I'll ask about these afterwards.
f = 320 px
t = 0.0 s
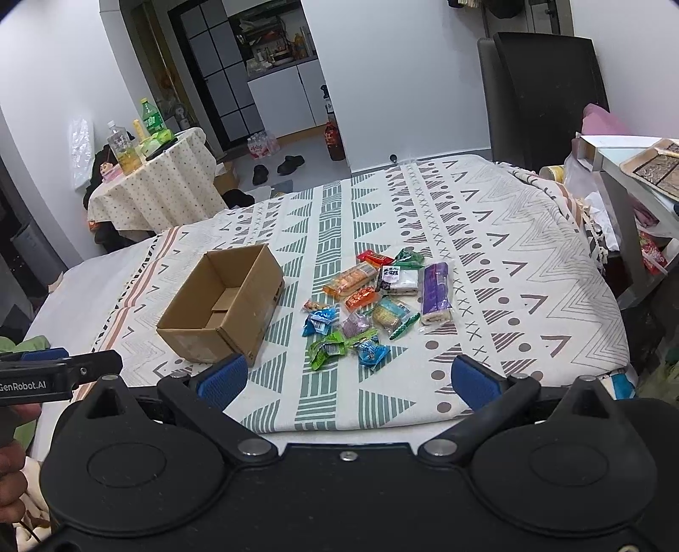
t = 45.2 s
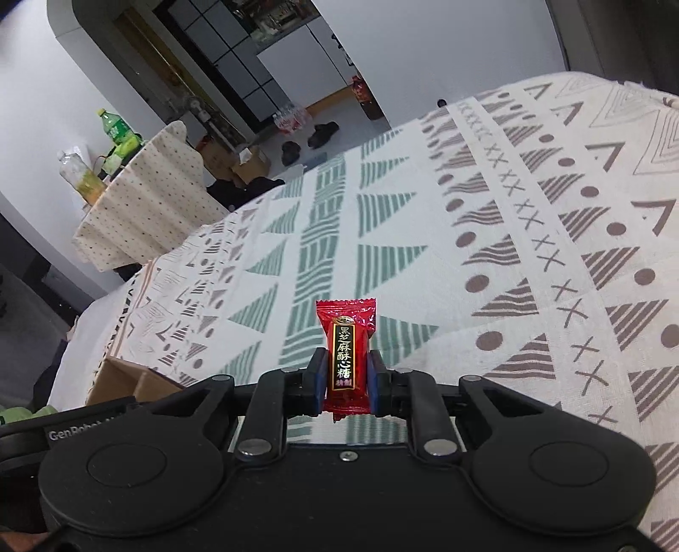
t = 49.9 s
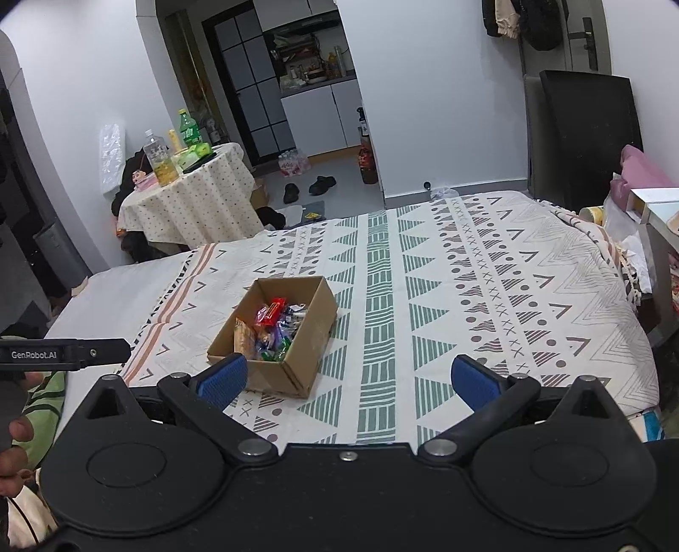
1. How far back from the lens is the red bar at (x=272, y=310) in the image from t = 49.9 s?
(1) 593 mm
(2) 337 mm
(1)
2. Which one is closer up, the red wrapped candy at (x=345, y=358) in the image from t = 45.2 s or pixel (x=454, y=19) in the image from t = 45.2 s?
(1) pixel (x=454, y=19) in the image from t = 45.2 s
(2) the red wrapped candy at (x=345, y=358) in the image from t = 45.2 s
(2)
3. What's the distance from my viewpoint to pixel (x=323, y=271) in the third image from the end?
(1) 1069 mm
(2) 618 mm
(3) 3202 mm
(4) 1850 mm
(2)
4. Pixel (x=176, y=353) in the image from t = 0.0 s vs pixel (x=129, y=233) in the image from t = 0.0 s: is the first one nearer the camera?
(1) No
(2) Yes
(2)
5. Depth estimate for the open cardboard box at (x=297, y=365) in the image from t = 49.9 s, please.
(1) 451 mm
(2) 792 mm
(1)
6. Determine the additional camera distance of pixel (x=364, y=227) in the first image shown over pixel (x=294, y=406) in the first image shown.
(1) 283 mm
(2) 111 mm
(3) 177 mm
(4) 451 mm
(1)
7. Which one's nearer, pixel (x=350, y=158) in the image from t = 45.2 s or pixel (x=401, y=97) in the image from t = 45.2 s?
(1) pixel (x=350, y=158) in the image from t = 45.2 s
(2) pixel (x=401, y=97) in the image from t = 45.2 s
(1)
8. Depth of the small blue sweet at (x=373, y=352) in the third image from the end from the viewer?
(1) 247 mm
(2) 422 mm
(2)
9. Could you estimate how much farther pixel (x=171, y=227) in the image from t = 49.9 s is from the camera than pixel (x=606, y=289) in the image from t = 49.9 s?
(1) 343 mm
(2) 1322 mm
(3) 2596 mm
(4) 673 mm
(4)
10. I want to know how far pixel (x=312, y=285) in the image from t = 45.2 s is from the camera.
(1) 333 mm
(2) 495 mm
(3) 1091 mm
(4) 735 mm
(1)
